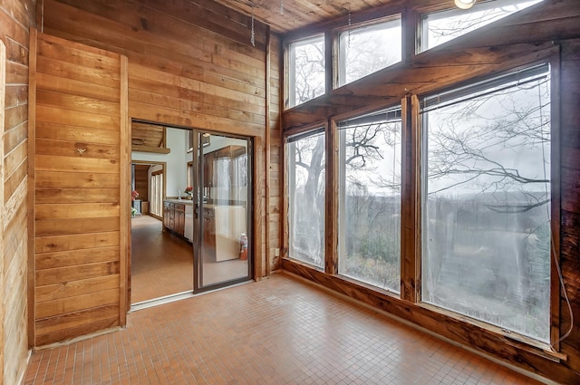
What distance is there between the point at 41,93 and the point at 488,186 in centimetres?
370

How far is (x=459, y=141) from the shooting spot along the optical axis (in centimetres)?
226

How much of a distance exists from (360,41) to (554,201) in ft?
8.07

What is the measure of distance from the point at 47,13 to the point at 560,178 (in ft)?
13.7

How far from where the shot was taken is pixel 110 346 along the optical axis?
2.20 m

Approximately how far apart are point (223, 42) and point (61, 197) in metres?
2.49

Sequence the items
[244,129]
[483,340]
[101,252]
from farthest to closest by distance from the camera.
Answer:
1. [244,129]
2. [101,252]
3. [483,340]

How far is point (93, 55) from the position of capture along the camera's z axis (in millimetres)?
2400

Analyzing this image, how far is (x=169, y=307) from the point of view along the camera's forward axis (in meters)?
2.89

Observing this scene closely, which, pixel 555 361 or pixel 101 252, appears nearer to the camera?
pixel 555 361

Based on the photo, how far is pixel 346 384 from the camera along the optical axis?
1768 millimetres

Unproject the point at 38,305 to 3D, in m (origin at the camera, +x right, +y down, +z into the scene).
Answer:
(-2.06, 0.93, 2.17)

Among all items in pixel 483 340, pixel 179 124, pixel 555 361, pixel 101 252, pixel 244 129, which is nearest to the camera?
pixel 555 361

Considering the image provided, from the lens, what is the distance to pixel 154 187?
11.5 m

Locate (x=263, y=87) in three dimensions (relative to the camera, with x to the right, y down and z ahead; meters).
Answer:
(-0.38, -1.49, 3.76)

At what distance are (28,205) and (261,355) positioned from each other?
2185 mm

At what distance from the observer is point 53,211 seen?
7.34 ft

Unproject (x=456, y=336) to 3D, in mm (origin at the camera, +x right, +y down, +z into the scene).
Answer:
(1377, 1193, 2199)

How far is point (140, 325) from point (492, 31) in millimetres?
3907

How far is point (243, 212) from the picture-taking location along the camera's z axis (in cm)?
375

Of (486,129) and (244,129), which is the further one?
(244,129)

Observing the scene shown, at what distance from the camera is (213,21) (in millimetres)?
3270
